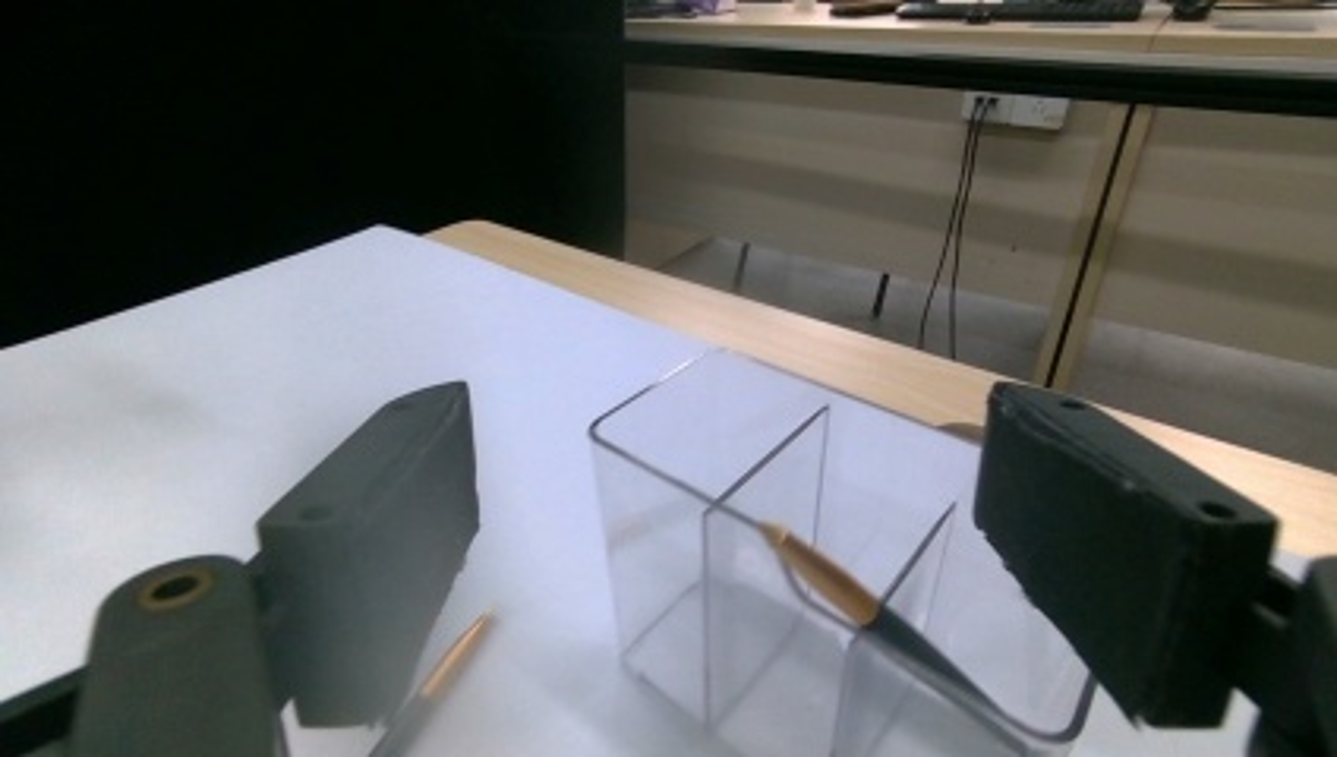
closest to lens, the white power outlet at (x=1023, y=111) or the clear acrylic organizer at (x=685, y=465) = The clear acrylic organizer.
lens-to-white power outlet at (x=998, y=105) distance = 122.4 cm.
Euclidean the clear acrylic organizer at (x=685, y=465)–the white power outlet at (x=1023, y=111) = 126.0 cm.
